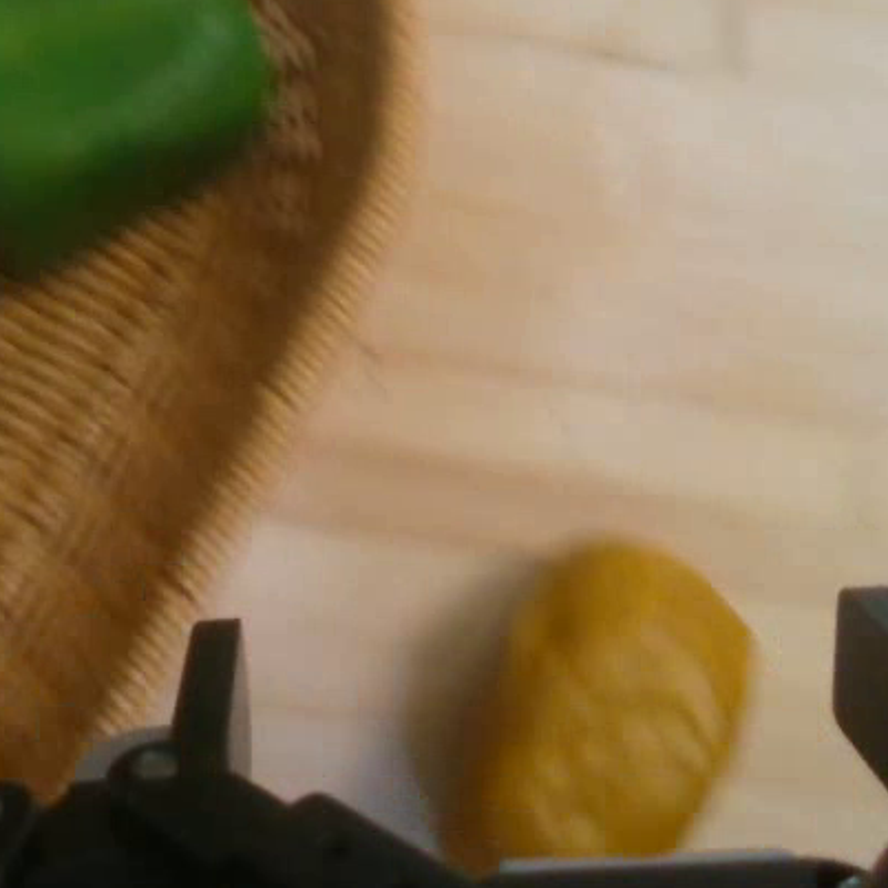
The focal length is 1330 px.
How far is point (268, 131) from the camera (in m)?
0.346
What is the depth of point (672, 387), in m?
0.353
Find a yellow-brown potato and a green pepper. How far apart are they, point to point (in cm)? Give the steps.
Yellow-brown potato: at (617, 696), depth: about 28.8 cm
Green pepper: at (78, 74), depth: about 28.7 cm
Offset in the image plane: about 17.7 cm
Depth offset = 28.8 - 28.7 = 0.1 cm
Total distance = sqrt(offset in the image plane^2 + depth offset^2) = sqrt(17.7^2 + 0.1^2) = 17.7 cm
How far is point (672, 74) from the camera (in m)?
0.370
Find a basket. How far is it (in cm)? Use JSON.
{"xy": [25, 535], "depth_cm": 32.8}
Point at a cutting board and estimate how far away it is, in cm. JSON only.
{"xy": [685, 270], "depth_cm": 36.0}
